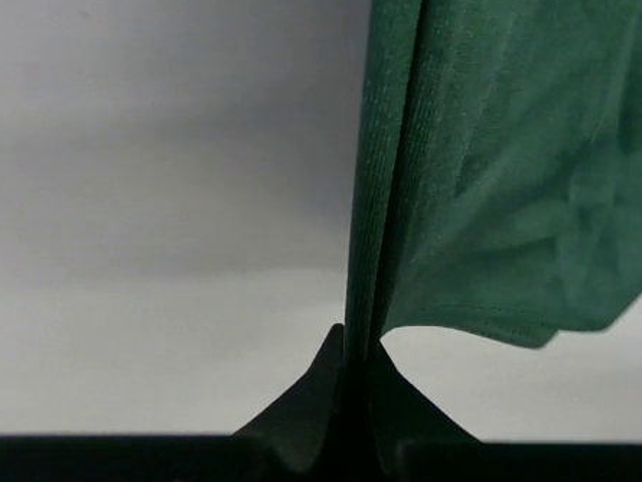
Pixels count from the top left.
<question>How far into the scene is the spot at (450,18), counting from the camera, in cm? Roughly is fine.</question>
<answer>20</answer>
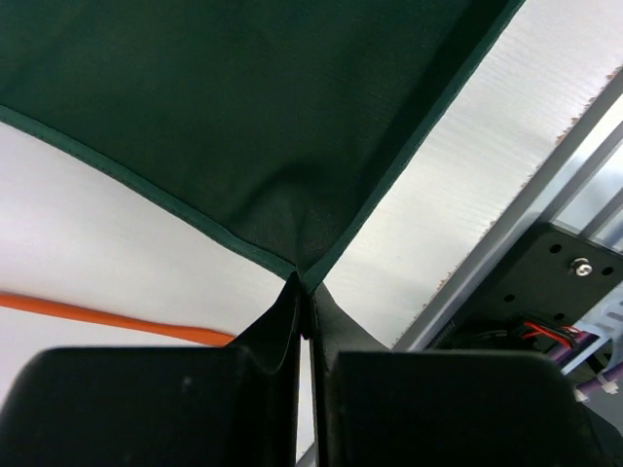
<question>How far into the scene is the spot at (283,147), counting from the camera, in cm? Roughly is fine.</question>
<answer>18</answer>
